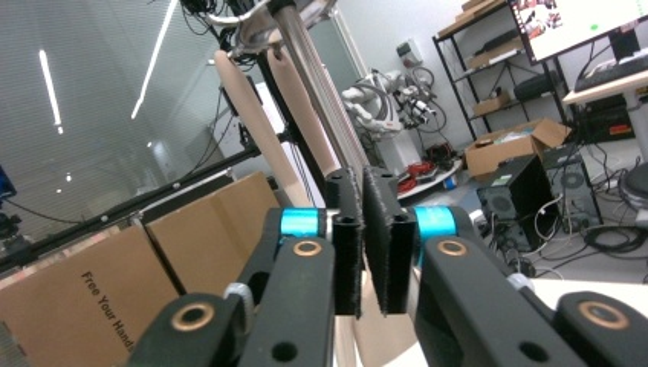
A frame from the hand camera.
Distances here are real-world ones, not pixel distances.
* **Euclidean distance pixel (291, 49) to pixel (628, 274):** 159.9 cm
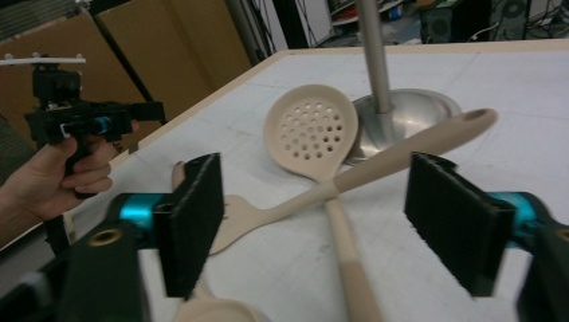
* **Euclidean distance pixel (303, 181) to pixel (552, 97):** 24.4 cm
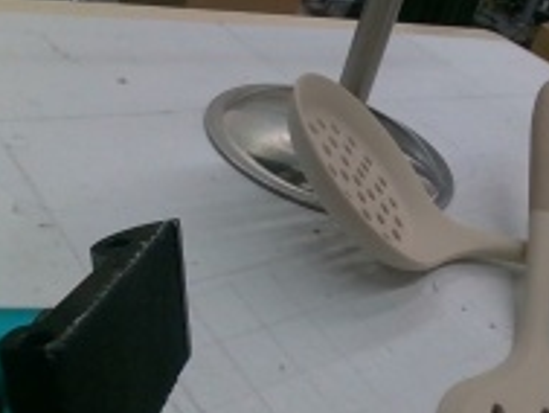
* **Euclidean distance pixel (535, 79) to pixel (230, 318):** 50.1 cm
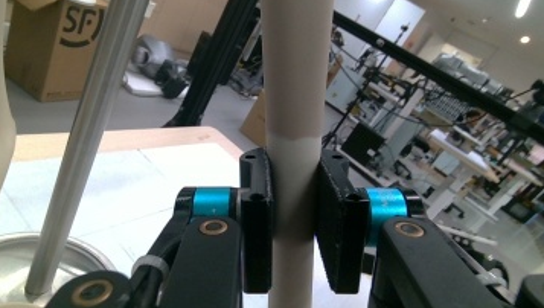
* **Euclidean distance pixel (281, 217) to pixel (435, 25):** 535.6 cm
